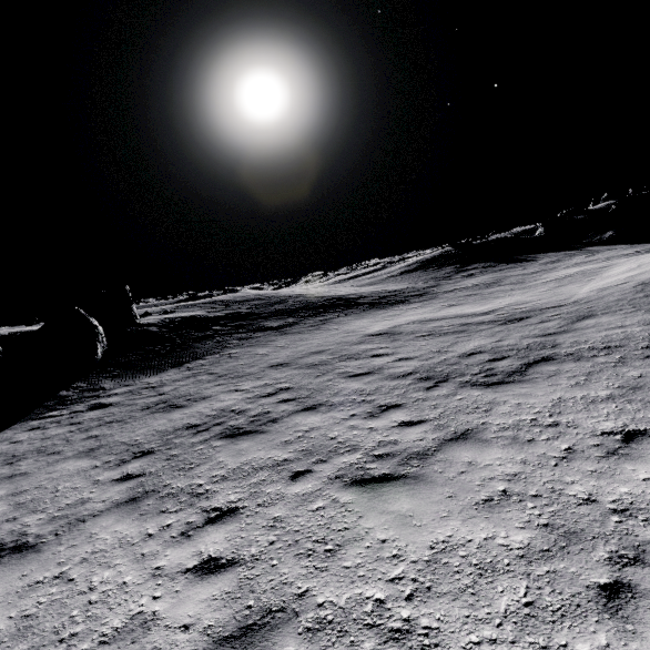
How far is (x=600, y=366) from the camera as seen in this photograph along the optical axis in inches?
288

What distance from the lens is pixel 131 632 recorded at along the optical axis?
3.41 metres

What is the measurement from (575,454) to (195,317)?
82.8ft

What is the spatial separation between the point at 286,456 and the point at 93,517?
3.35m

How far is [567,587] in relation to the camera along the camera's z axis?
287 cm

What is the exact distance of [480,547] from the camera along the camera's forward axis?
3479 mm

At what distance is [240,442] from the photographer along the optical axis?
25.3 feet

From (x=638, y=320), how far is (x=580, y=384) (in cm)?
468

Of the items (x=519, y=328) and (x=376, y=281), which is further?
(x=376, y=281)

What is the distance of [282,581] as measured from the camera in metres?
3.62

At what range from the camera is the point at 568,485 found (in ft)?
13.4

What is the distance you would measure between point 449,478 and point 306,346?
38.5 ft

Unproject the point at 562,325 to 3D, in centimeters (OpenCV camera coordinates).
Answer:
(746, 5, 1106)

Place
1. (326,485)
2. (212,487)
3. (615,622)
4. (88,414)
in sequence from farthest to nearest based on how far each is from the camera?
(88,414), (212,487), (326,485), (615,622)

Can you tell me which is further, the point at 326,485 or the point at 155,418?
the point at 155,418

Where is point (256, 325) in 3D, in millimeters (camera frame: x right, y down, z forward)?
(-4356, 111, 22710)

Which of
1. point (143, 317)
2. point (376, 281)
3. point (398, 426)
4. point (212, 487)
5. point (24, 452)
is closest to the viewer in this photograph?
point (212, 487)

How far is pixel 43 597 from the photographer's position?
166 inches

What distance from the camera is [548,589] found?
2.89 meters

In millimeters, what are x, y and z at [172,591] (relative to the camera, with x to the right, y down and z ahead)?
(-1684, 2956, 3825)

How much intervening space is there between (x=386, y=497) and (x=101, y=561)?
3.91m

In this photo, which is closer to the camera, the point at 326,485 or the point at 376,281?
the point at 326,485

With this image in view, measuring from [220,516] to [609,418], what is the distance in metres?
6.01
